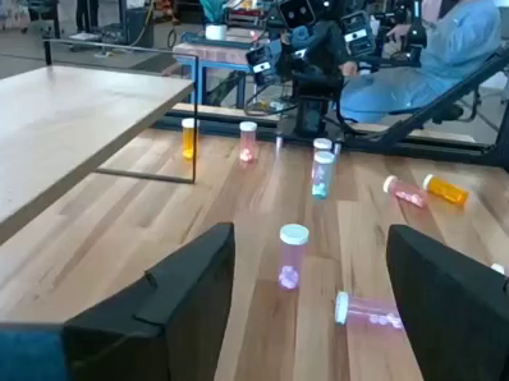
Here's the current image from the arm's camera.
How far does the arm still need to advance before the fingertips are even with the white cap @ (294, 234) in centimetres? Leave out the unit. 24.1
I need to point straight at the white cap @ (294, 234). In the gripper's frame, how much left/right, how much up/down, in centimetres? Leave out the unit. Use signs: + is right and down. 0.1, 12.7
